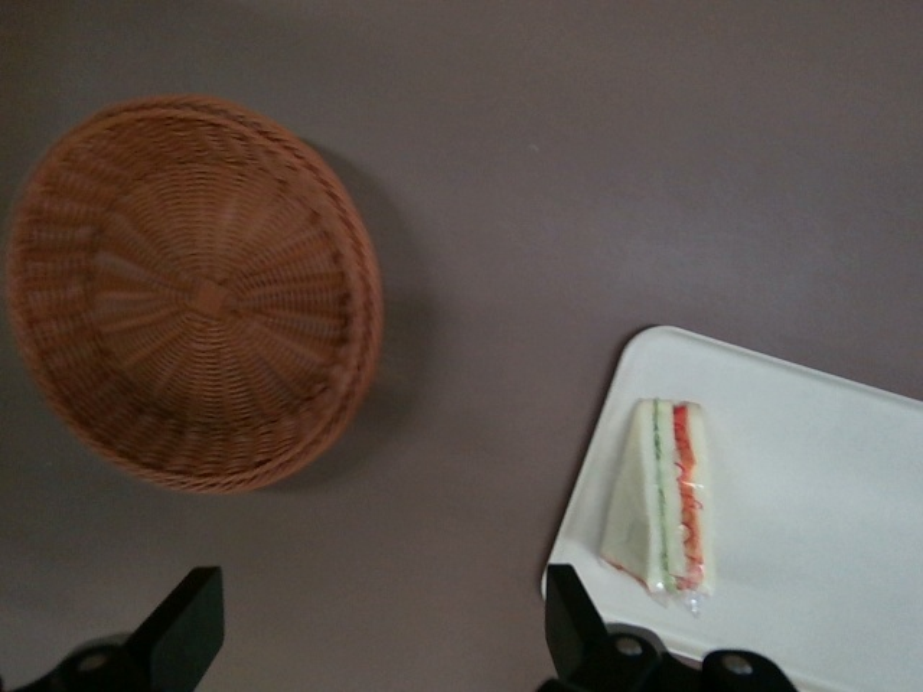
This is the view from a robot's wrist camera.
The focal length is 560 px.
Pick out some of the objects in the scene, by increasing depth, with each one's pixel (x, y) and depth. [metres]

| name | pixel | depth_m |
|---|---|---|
| wrapped sandwich | [656, 531] | 0.389 |
| brown wicker basket | [192, 287] | 0.449 |
| white tray | [818, 476] | 0.452 |

